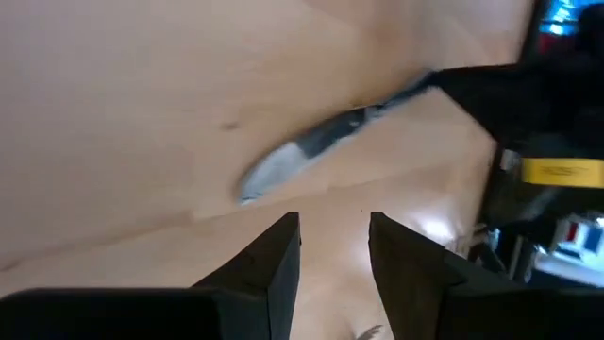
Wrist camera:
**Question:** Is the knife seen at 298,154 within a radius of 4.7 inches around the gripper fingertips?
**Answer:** yes

